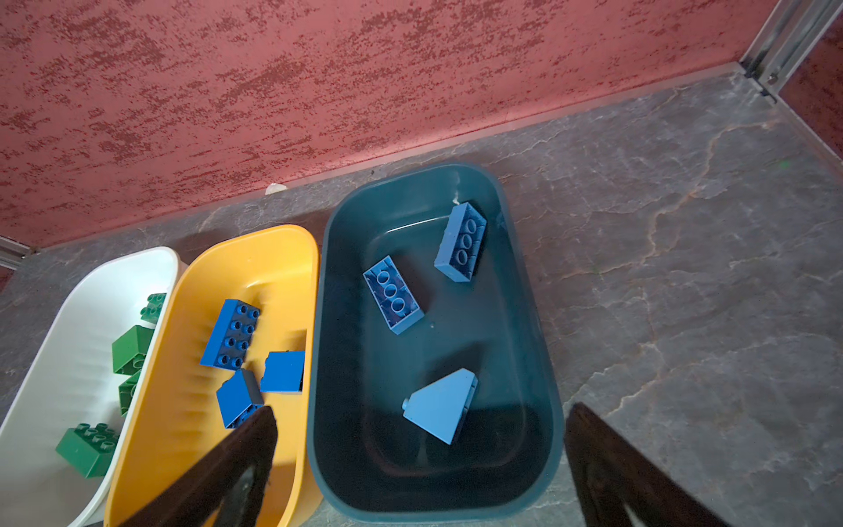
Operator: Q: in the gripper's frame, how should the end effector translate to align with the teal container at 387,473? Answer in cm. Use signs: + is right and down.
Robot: -2.0, 15.4
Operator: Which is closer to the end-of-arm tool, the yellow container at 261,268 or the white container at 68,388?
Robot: yellow container
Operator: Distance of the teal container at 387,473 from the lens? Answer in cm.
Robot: 22.7
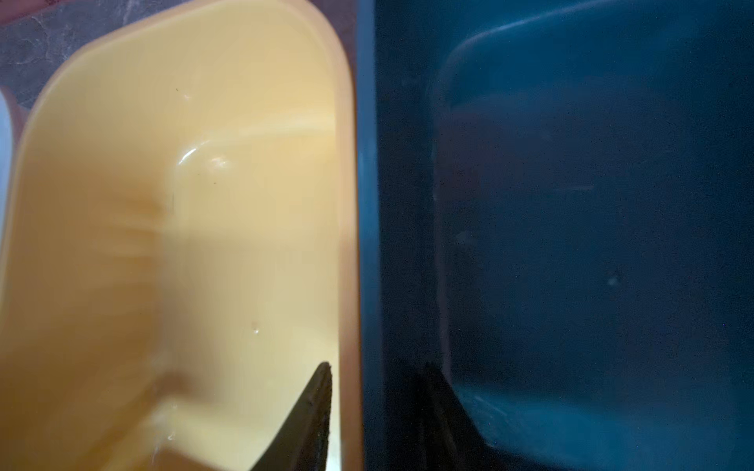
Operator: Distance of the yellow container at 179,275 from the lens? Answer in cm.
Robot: 16.6
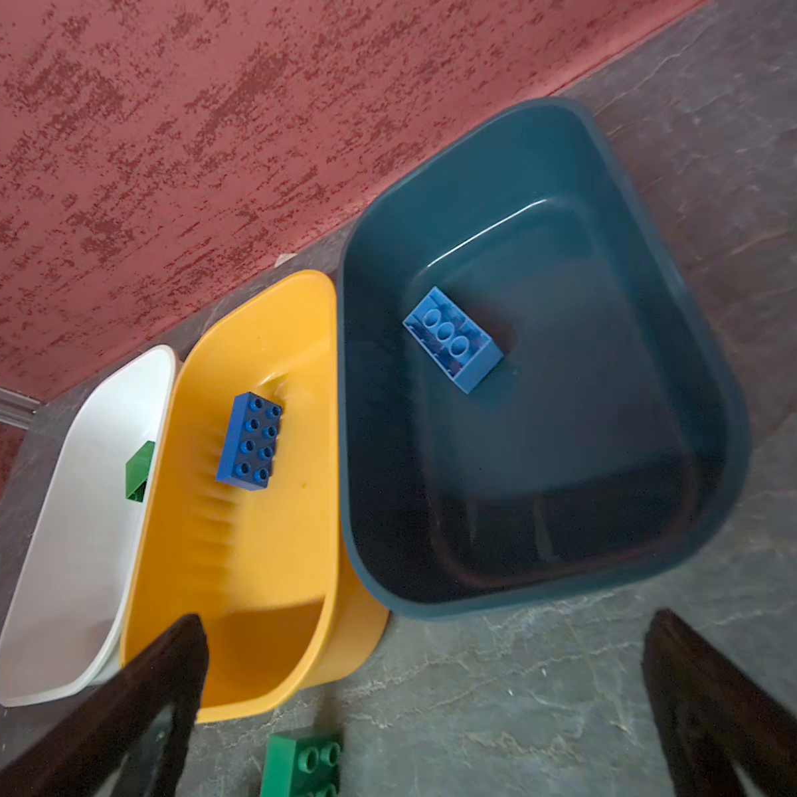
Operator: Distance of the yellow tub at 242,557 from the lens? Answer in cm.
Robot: 32.5
